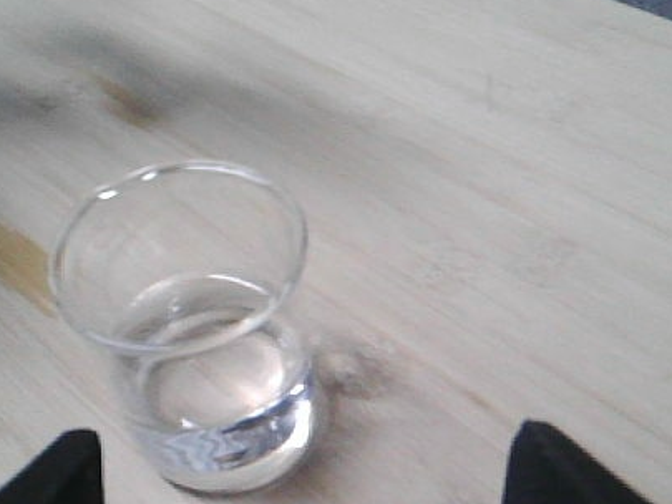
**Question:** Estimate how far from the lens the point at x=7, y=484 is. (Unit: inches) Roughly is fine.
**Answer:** ~4 in

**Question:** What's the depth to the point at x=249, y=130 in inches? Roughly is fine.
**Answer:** ~11 in

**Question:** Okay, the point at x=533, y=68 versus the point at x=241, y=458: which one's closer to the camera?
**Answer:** the point at x=241, y=458

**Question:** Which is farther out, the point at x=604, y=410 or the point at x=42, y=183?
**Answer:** the point at x=42, y=183

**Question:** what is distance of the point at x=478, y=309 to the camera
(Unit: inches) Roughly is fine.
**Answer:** ~8 in

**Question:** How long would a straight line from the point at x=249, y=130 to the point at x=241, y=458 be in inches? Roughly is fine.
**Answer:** ~5 in

